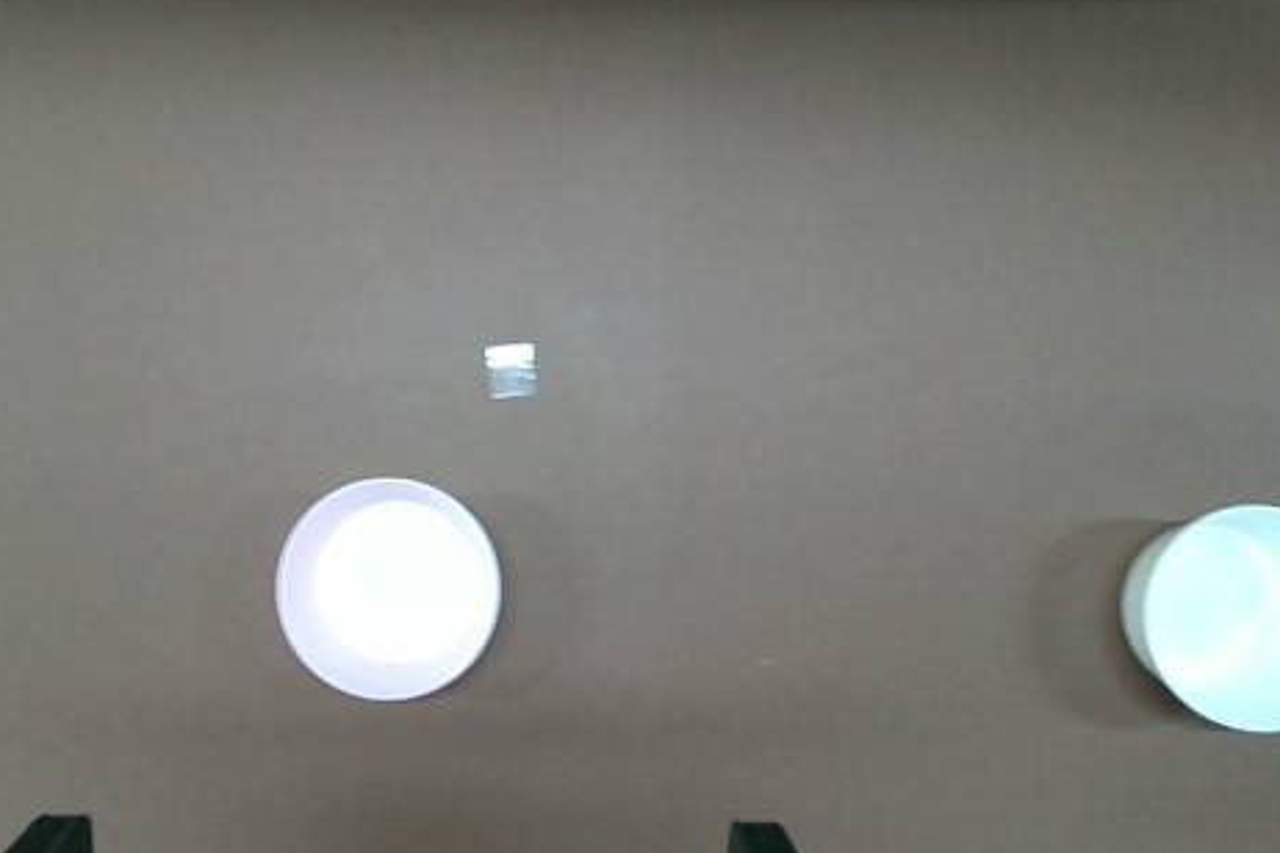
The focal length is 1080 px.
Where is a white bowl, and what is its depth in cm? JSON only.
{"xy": [1239, 605], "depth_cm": 59.4}
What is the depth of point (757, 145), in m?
0.622
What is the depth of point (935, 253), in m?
0.616
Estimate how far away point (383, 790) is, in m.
0.617
